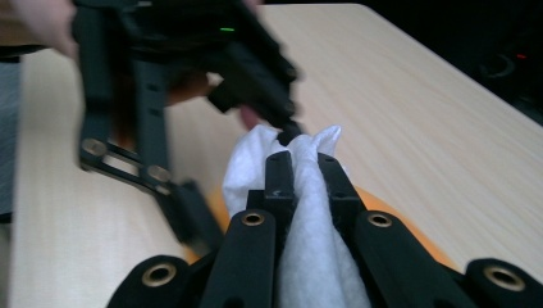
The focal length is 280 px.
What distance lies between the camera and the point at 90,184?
22.4 centimetres

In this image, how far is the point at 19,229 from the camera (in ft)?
0.63

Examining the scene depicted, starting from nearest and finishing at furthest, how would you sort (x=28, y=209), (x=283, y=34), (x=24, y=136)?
(x=28, y=209), (x=24, y=136), (x=283, y=34)

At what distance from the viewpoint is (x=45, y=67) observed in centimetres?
31.2

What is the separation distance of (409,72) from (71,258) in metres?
0.48

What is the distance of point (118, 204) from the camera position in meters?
0.22

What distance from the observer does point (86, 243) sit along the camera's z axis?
19.3 cm

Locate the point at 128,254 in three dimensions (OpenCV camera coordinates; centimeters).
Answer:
(-9.9, 7.0, 19.2)

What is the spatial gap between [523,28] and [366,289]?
174.1cm

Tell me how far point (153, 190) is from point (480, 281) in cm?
10.0

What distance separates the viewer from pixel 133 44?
0.11 metres

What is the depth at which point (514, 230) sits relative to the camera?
0.26 metres

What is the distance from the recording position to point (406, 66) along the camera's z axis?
1.487 feet

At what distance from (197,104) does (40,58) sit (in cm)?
19.4

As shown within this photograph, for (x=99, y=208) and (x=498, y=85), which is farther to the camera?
(x=498, y=85)

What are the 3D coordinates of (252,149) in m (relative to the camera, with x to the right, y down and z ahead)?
(-0.007, -0.002, 0.113)

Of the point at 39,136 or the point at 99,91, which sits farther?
the point at 39,136
